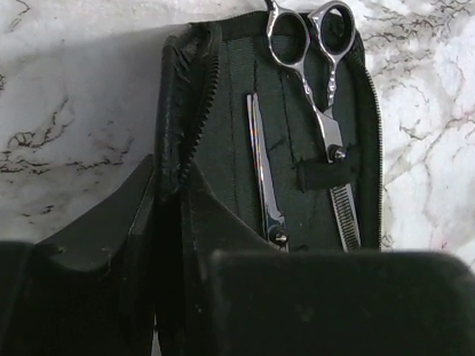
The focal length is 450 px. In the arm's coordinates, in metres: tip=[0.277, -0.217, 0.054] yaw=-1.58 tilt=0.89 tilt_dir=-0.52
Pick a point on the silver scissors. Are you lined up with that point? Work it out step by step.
Silver scissors: pixel (272, 219)
Spot straight below the gripper: (122, 151)
Error right in the picture ≈ 0.076 m
Error up in the picture ≈ -0.042 m
Picture right, in the arm's axes = (cos(yaw), sin(yaw)) = (cos(-1.58), sin(-1.58)) = (-0.009, -1.000)
Picture up, in the arm's axes = (-sin(yaw), cos(yaw)) = (1.000, -0.009)
Move = error right × picture right + error up × picture up = 0.076 × (-0.009, -1.000) + (-0.042) × (1.000, -0.009) = (-0.043, -0.076) m
New position = tip + move = (0.277, -0.217) + (-0.043, -0.076) = (0.234, -0.293) m
Distance to move = √((-0.043)² + (-0.076)²) = 0.087 m
Lined up (within 0.02 m)? 0.087 ≥ 0.02, so no
